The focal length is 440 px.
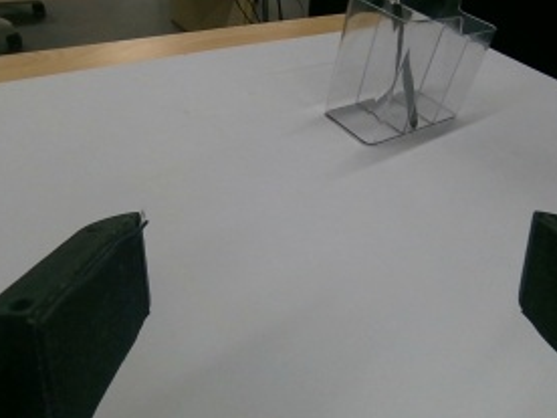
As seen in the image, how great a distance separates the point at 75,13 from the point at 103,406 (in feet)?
7.218

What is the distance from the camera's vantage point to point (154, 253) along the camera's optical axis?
0.243m

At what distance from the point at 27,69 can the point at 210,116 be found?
0.637 ft

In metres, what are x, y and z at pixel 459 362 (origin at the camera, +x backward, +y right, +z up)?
(-0.215, 0.090, -0.077)

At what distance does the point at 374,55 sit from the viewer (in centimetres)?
31.8

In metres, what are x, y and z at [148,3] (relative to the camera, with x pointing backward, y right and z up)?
(-2.198, -0.651, 1.031)

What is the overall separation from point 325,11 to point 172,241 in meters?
1.437

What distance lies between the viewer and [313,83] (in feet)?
1.391

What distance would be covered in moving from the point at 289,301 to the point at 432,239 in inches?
4.34

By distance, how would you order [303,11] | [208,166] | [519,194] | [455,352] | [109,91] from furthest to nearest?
[303,11], [109,91], [519,194], [208,166], [455,352]

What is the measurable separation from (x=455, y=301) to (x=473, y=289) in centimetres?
1.7

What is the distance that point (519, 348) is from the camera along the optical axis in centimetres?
22.6

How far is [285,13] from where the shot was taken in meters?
1.875

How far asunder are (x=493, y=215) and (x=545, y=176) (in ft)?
0.290

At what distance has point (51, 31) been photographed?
1.812 metres

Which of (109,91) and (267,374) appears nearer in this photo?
(267,374)

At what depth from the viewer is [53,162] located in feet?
0.944

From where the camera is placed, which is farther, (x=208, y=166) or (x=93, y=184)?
(x=208, y=166)

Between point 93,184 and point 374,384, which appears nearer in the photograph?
point 374,384

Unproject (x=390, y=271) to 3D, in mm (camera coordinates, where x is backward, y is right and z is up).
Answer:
(-255, 66, -37)

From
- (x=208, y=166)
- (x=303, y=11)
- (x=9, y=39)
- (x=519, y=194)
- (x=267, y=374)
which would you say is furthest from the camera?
(x=303, y=11)

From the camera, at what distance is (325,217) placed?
284 millimetres

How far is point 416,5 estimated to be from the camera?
0.362 metres
